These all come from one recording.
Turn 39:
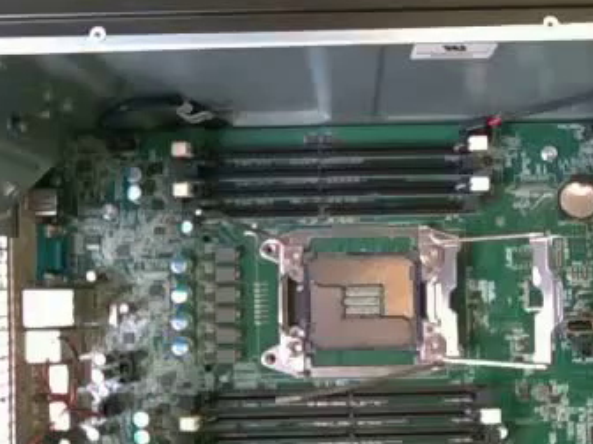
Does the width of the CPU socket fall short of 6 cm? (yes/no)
No.

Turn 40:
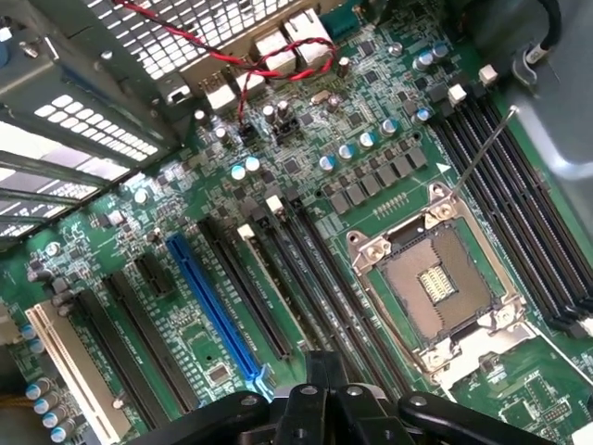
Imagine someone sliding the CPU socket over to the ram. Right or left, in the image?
Left.

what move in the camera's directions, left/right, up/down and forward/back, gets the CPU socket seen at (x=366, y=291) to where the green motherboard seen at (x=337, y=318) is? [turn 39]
Left 1.4 cm, down 1.4 cm, back 0.1 cm.

